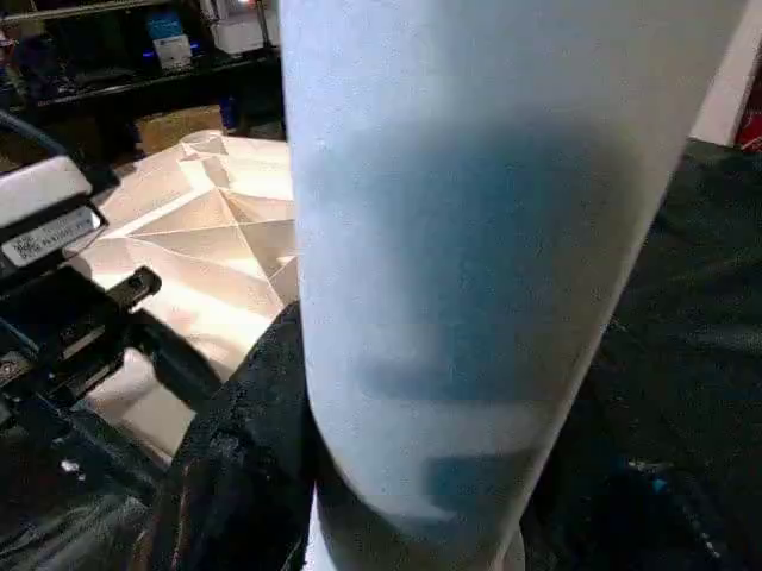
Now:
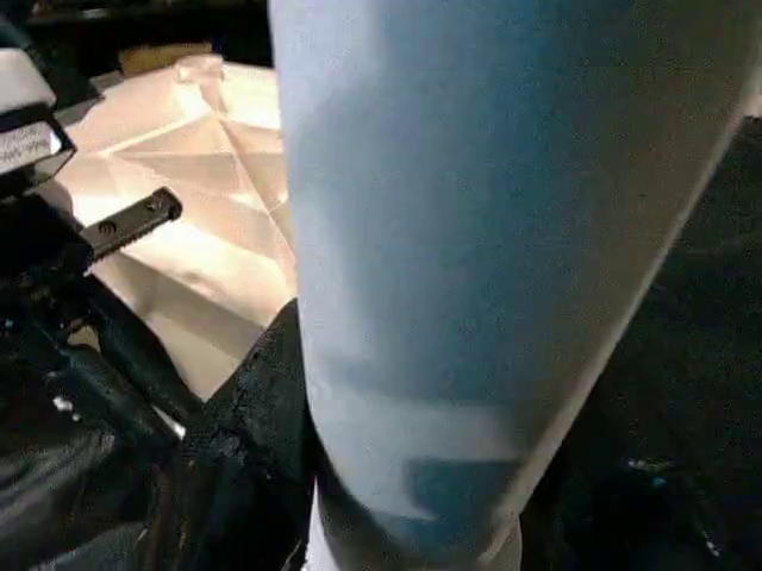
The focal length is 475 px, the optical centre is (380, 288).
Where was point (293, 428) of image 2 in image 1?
on the gripper
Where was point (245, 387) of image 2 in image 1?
on the gripper
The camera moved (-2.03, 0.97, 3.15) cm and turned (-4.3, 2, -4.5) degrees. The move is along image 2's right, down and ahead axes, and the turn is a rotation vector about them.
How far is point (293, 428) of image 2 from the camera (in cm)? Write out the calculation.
Same point in image 1: it moves with the camera, so can't triangulate
Depth by eye ≈ 6.8 cm
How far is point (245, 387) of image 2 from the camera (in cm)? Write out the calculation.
Same point in image 1: it moves with the camera, so can't triangulate
Depth by eye ≈ 7.0 cm
